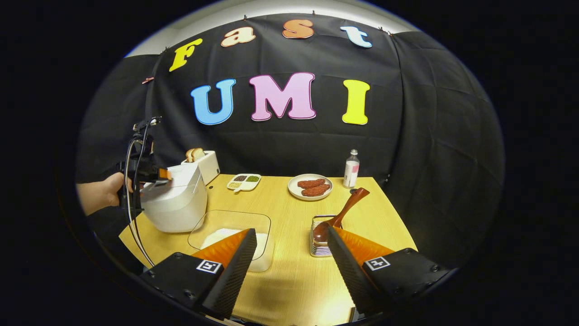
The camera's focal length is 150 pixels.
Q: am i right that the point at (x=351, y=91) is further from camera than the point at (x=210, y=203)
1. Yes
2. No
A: 1
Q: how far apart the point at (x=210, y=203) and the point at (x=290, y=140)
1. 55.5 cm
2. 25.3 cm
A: 1
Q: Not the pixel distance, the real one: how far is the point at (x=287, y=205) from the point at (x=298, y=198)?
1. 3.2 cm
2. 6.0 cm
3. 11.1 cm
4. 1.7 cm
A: 2
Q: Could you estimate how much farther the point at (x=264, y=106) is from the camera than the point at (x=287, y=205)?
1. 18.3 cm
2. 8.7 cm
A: 1
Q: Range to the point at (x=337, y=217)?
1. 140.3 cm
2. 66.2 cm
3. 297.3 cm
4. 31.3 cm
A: 4
